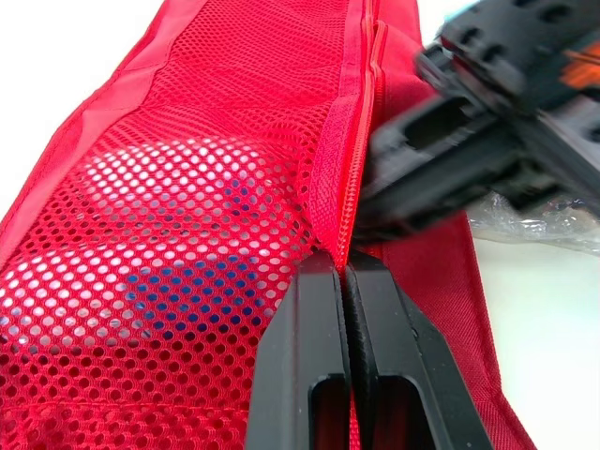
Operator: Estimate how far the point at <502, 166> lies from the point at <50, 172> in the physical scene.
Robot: 15.6 centimetres
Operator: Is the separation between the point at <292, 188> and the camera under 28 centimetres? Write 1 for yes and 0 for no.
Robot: 1
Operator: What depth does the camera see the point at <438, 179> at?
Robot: 10.6 centimetres
